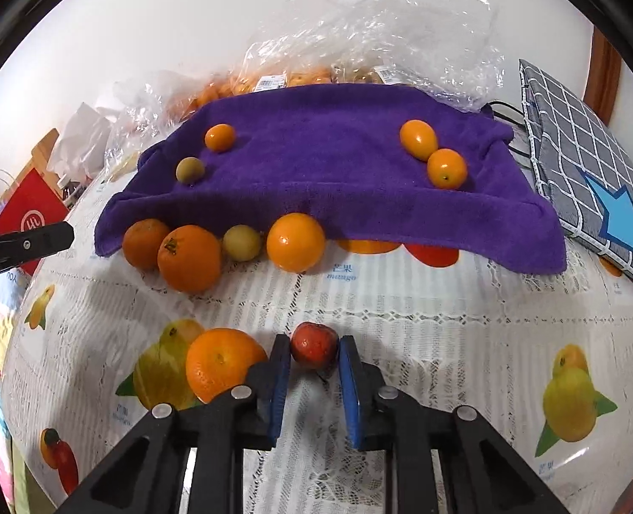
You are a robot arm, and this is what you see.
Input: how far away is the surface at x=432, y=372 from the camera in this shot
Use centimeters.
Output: Looks like 11.0 cm.
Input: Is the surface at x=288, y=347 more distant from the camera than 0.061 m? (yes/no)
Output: Yes.
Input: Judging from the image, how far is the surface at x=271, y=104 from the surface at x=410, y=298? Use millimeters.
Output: I'd say 275 mm.
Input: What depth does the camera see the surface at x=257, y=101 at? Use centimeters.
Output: 28.0 cm, roughly.
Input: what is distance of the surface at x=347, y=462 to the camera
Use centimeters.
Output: The camera is 9.0 cm from the surface at x=347, y=462.
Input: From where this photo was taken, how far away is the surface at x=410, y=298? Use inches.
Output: Somewhere near 5.4 in.
